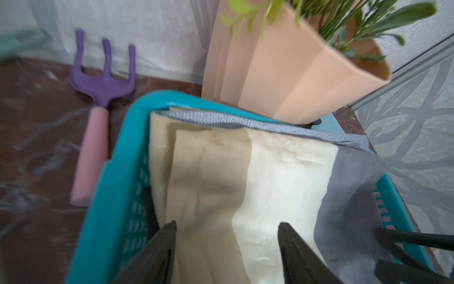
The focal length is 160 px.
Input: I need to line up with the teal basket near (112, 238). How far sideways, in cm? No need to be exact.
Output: left: 6
